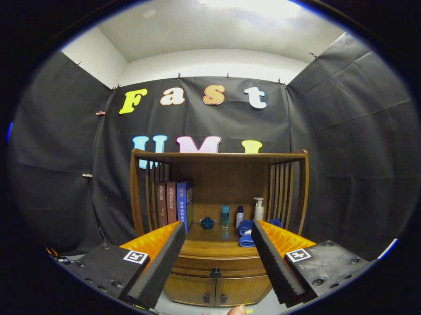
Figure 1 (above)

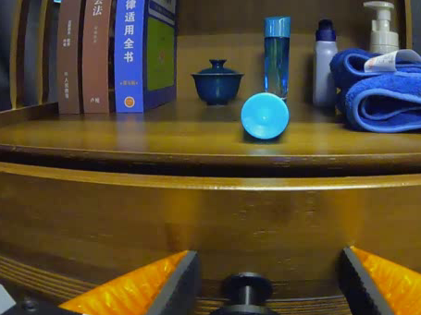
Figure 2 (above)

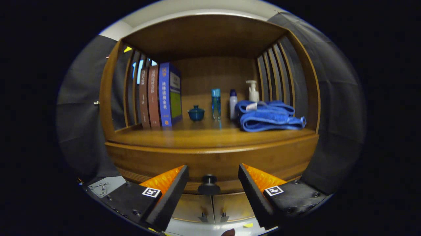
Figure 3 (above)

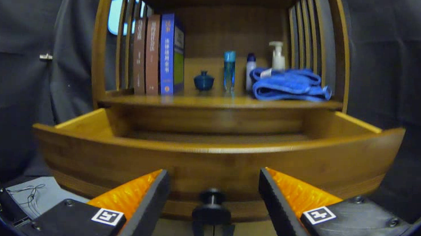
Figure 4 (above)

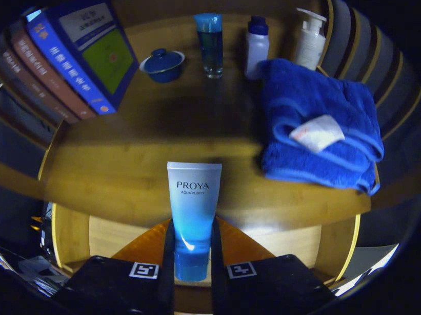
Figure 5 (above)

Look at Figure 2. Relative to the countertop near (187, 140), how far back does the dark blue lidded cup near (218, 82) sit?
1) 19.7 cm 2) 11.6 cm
1
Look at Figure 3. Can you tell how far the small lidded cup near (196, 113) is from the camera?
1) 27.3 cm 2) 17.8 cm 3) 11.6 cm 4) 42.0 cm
4
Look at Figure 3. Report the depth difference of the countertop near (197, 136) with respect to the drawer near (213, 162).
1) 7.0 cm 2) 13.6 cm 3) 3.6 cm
1
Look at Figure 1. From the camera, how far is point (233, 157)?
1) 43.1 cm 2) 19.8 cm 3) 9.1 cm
1
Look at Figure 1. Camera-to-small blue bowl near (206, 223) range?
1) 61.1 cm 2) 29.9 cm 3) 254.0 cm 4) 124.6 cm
1
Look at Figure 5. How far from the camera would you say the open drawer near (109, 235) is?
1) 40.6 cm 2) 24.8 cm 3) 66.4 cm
2
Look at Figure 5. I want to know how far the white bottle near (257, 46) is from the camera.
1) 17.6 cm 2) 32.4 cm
1
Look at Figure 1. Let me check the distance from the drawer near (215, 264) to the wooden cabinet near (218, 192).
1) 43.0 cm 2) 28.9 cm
1
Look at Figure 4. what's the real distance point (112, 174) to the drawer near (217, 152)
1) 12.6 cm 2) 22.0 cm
1
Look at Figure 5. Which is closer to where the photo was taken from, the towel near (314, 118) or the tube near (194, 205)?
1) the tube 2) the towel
1
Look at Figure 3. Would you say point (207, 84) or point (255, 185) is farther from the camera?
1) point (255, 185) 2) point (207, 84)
2
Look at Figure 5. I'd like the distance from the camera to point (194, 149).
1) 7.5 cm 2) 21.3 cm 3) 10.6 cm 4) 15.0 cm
2
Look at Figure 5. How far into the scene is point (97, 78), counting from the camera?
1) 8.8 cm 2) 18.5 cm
2
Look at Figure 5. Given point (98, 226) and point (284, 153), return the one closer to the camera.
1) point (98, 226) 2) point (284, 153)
2
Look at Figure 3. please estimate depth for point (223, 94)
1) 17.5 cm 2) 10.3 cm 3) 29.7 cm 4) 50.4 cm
4
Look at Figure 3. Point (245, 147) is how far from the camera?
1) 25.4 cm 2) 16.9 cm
2
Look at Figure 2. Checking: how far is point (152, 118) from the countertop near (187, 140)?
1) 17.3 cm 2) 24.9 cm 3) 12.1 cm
3
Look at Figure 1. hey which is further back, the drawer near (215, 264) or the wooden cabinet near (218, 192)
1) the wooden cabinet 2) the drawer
1
